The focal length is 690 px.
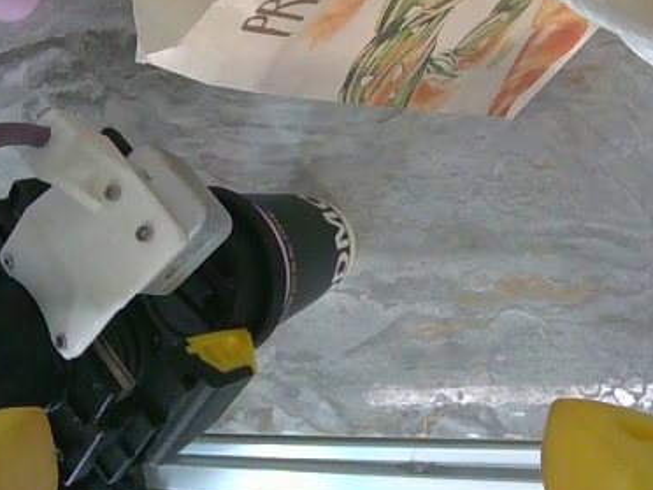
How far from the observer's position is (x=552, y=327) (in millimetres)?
380

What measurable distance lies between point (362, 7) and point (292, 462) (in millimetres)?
377

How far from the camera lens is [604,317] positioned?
14.42 inches

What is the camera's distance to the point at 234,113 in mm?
463

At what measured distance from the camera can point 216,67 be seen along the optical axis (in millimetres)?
149

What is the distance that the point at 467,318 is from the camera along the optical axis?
40.3cm

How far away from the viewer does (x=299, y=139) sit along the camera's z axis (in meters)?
0.440

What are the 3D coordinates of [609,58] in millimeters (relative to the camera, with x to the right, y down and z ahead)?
(142, -94, 343)

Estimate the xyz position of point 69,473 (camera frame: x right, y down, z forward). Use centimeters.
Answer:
(-9.7, 8.6, 26.2)

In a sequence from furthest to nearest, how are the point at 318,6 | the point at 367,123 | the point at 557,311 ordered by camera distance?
1. the point at 367,123
2. the point at 557,311
3. the point at 318,6

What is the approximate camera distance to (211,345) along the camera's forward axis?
0.293 metres

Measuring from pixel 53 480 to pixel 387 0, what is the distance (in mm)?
135

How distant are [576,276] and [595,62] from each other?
0.111 m

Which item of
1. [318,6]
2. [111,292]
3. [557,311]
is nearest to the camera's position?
[318,6]

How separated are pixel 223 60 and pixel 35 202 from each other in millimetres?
130

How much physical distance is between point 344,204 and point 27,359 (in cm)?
23.0

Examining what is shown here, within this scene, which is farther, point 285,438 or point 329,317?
point 285,438

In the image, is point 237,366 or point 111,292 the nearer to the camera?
point 111,292

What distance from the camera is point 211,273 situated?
13.17 inches

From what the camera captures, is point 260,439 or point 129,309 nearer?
point 129,309

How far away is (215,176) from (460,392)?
8.50 inches

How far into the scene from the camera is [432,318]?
1.358 feet

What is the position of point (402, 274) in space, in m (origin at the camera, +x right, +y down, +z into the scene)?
(0.045, 0.017, 0.419)
